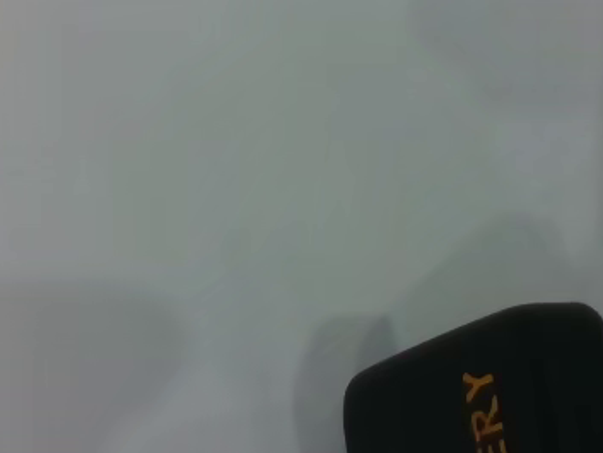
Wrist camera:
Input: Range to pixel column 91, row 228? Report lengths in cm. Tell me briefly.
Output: Around 26.2 centimeters.
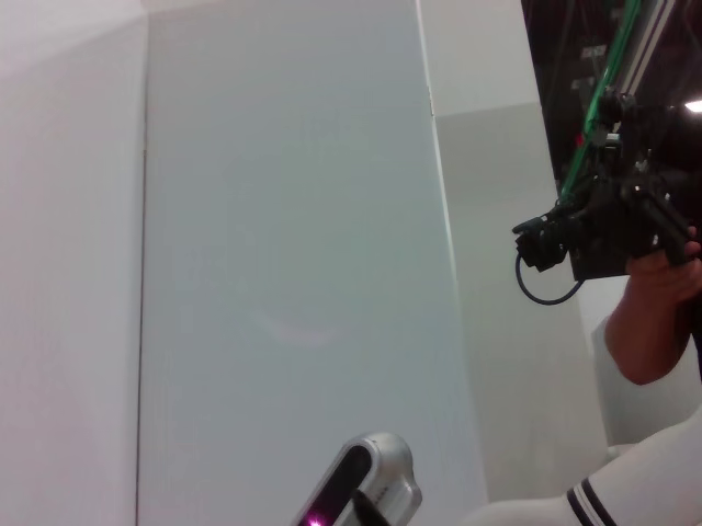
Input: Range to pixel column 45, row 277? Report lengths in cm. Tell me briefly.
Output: Around 63.5 centimeters.
